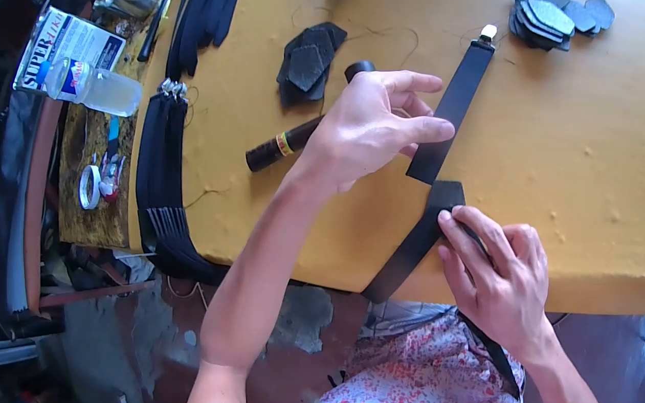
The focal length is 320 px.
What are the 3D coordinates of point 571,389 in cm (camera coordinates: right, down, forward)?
(26.2, 20.5, 21.5)

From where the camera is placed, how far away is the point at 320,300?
1177 mm

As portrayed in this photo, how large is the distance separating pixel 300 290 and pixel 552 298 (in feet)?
3.417

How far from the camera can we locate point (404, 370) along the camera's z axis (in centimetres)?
37.4

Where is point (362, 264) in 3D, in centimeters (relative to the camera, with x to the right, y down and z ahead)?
(4.1, 6.6, 32.3)

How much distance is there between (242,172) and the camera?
364 millimetres

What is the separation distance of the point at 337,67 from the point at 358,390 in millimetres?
381

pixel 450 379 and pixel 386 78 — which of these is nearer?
pixel 386 78

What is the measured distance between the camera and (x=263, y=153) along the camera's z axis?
33.4 cm

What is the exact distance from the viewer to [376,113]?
0.718ft

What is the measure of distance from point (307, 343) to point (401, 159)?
109.4 centimetres

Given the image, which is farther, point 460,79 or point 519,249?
point 460,79

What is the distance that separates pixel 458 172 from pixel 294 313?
3.533ft

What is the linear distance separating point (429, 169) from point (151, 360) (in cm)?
205.8

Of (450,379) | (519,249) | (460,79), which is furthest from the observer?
(450,379)

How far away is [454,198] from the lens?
0.276 metres

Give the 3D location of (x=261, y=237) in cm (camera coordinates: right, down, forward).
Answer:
(-4.9, 2.7, 24.8)

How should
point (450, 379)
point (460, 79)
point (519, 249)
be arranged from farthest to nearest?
1. point (450, 379)
2. point (460, 79)
3. point (519, 249)

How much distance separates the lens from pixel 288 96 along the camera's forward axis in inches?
13.38

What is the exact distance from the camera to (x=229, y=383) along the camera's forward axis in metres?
0.262

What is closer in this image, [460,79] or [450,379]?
[460,79]

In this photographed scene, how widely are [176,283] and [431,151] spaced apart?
1503 millimetres

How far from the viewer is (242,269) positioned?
0.260 meters
